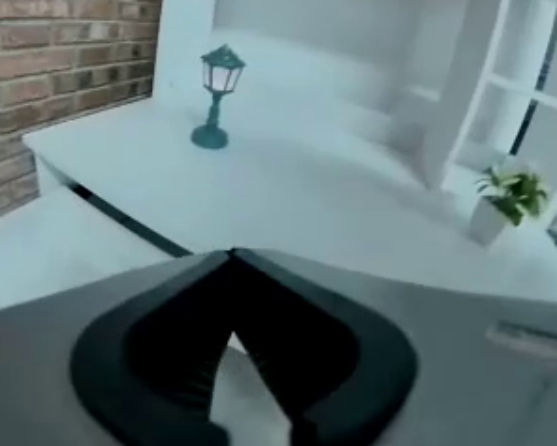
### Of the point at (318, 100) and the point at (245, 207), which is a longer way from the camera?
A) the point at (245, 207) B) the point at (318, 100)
B)

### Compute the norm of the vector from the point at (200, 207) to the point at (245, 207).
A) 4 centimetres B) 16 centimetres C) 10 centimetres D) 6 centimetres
D)

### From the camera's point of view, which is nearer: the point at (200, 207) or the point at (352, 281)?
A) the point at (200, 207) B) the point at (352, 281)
B)

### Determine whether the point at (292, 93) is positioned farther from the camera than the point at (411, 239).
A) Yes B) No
A)

